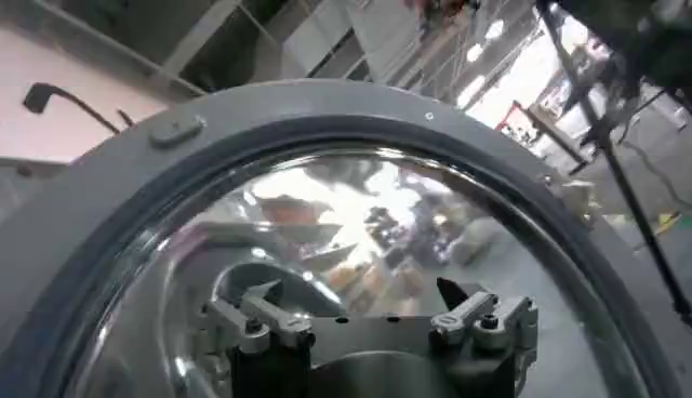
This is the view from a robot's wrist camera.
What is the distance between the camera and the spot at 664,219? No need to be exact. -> ~1.4 m
